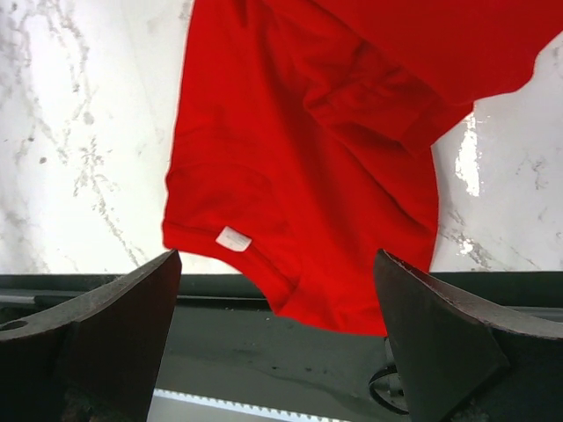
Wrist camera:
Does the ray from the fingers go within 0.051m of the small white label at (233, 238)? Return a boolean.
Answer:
False
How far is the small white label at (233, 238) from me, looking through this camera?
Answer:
That's 0.292m.
